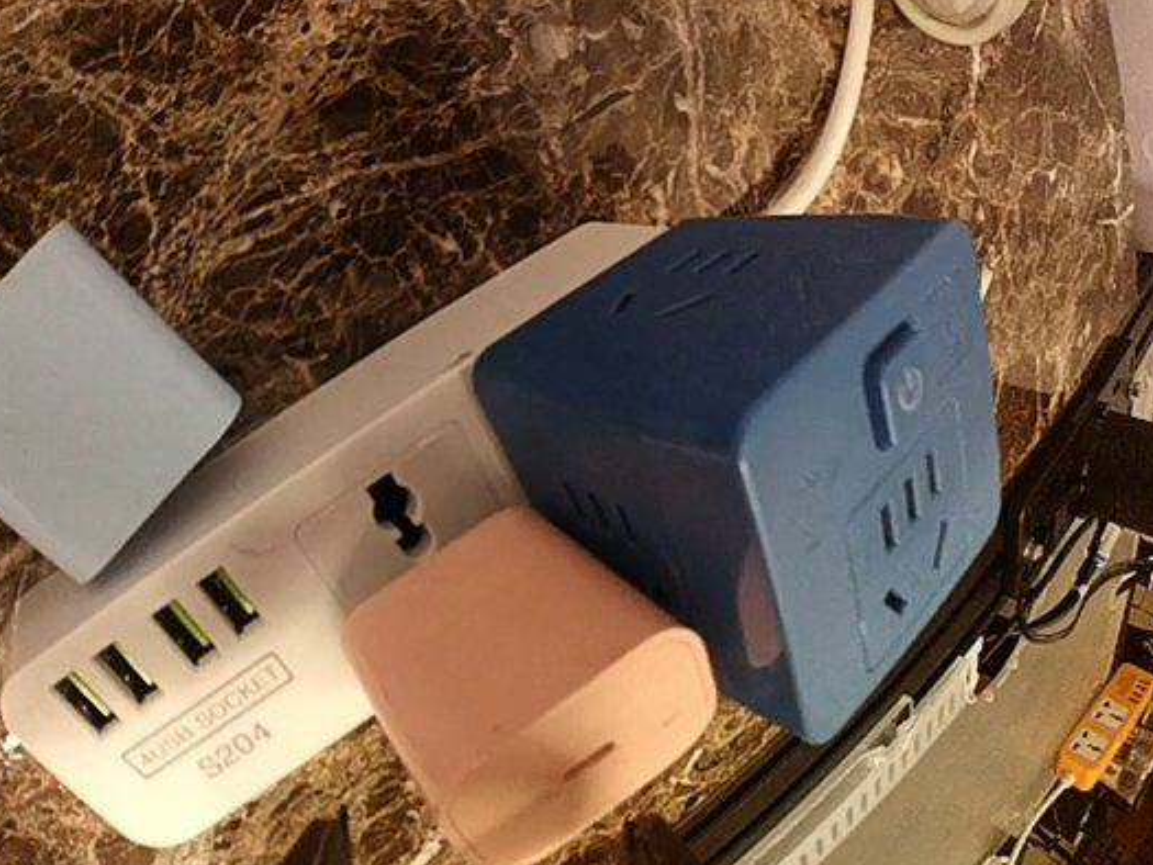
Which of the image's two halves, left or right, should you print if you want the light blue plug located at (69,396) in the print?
left
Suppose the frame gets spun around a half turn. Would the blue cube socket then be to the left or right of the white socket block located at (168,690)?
left
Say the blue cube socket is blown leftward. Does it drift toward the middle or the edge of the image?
the middle
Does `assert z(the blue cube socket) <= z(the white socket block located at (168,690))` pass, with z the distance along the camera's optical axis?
yes
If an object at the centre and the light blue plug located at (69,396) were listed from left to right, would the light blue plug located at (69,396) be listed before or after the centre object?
before
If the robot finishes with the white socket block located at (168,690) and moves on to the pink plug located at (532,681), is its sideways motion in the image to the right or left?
right
